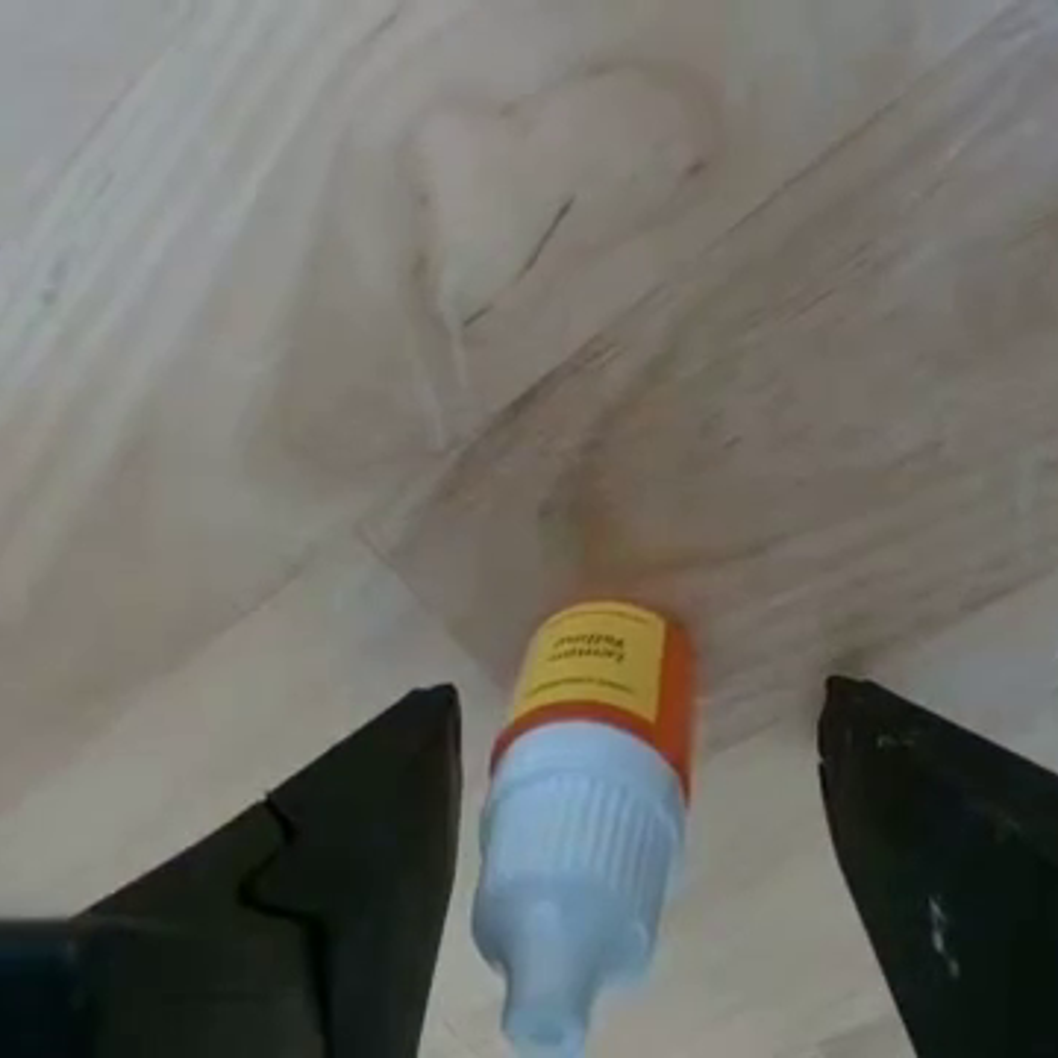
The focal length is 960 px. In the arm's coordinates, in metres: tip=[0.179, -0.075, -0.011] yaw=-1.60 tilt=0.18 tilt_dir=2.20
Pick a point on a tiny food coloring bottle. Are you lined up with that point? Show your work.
Tiny food coloring bottle: at (595, 771)
Going straight down, the gripper lands at: (633, 705)
Offset right in the picture ≈ -0.003 m
Offset up in the picture ≈ 0.010 m (measured in the arm's xy plane; from this camera angle, the point appears below the landing spot)
Picture right, in the arm's axes = (cos(yaw), sin(yaw)) = (cos(-1.60), sin(-1.60)) = (-0.029, -1.000)
Picture up, in the arm's axes = (-sin(yaw), cos(yaw)) = (1.000, -0.029)
Move = offset right × picture right + offset up × picture up = -0.003 × (-0.029, -1.000) + 0.010 × (1.000, -0.029) = (0.010, 0.003) m
New position = tip + move = (0.179, -0.075) + (0.010, 0.003) = (0.189, -0.072) m
Length of the move = √(0.010² + 0.003²) = 0.010 m
Lined up (within 0.02 m)? 0.010 < 0.02, so yes
